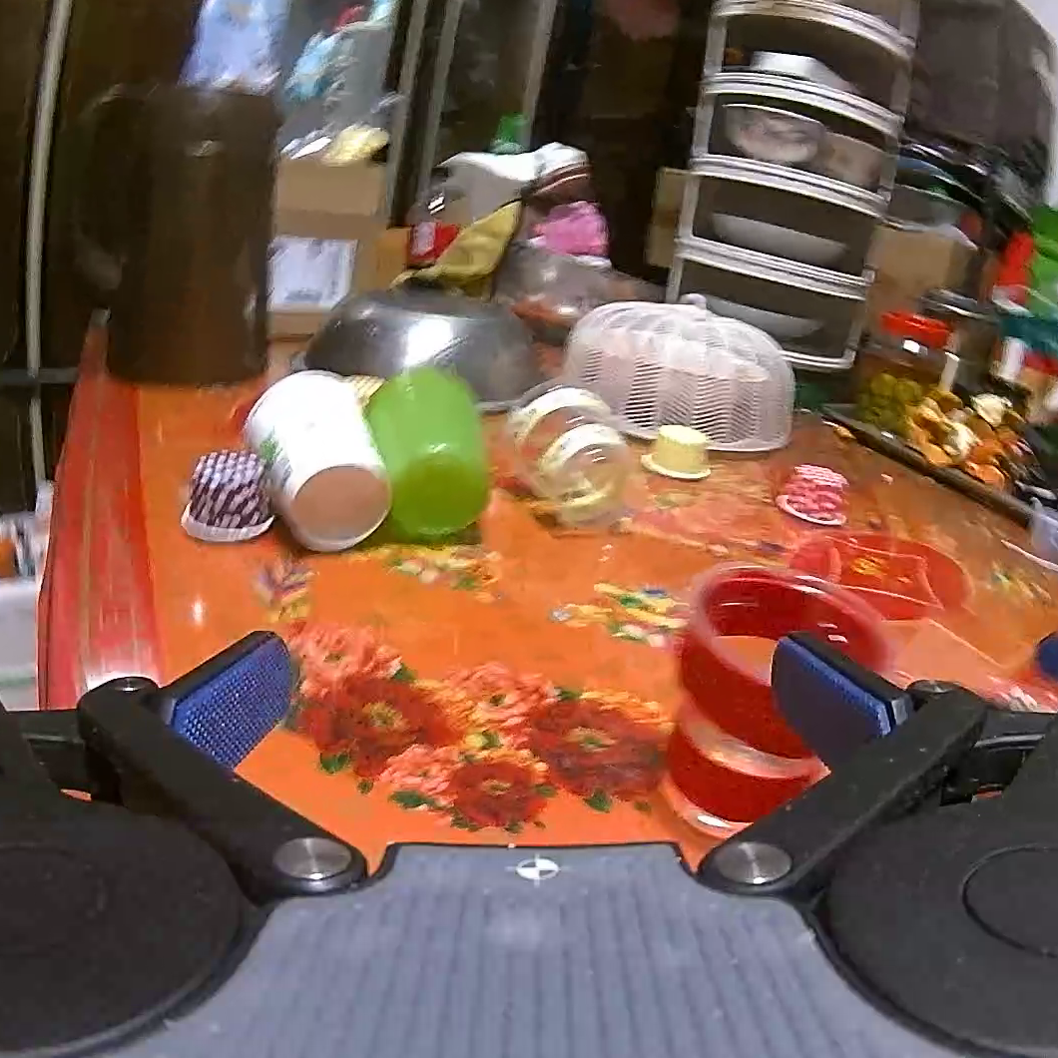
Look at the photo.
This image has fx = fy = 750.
To keep the brown jug from colliding with the green cup at (429, 448), which sideways direction in the image should it not be moved, left or right?
(A) right
(B) left
(A) right
Sweeping the brown jug away from the green cup at (429, 448) means moving it which way in the image, right or left?
(A) right
(B) left
(B) left
Cutting away the image from the bottom up, is the white paper cup at (321, 459) gone before the brown jug?
(A) no
(B) yes
(B) yes
